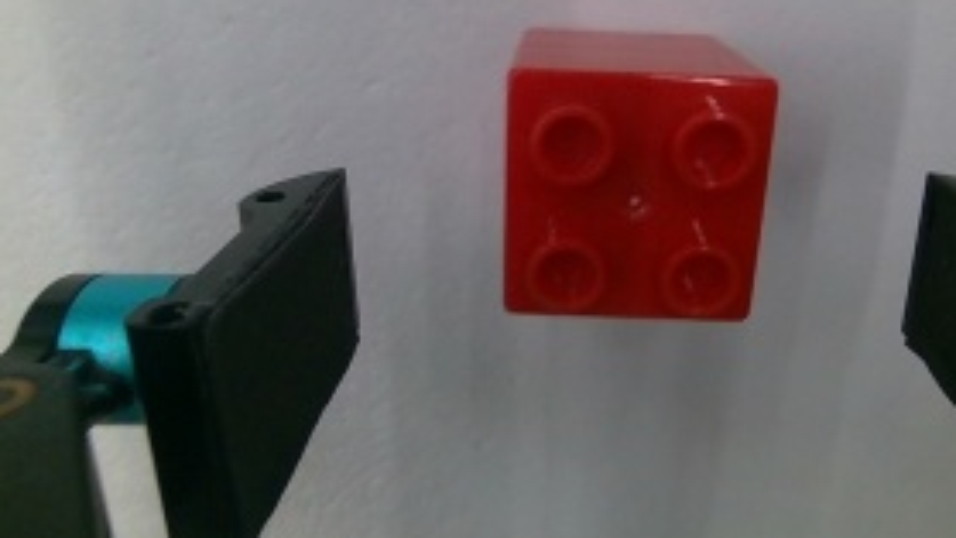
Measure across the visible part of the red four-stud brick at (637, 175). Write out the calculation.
Actual span ≈ 3.0 cm
Edge pixels: (504, 169), (764, 181)
Apparent span = √((764 - 504)² + (181 - 169)²) = 260 px
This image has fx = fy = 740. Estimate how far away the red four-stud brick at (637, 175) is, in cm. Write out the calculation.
Depth = focal length · actual span / apparent span = 740 · 3.0 / 260 = 8.5 cm
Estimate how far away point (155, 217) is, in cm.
13.8
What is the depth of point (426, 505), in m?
0.15
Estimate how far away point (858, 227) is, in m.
0.14
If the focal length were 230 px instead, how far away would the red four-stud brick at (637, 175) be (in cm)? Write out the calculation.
Depth = focal length · actual span / apparent span = 230 · 3.0 / 260 = 2.7 cm
